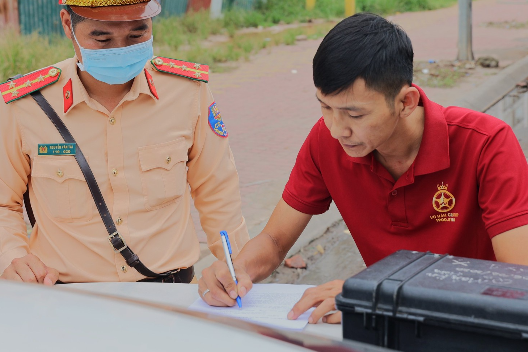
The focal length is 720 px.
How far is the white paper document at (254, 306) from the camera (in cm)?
194.3
